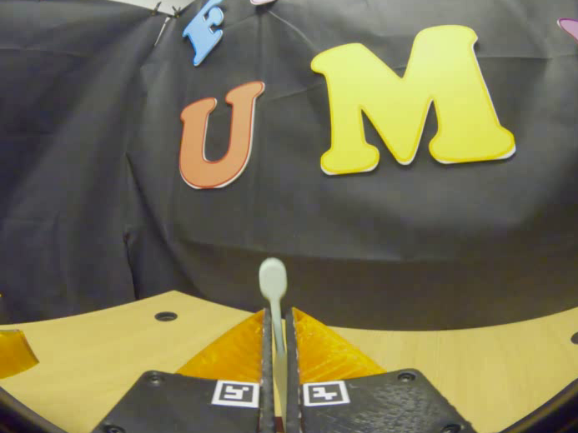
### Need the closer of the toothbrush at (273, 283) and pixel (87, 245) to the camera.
the toothbrush at (273, 283)

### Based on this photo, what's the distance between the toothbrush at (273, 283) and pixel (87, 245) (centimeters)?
roughly 97.3 centimetres

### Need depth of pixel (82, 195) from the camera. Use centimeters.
roughly 77.2 centimetres

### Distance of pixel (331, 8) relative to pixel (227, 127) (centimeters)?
roughly 45.9 centimetres

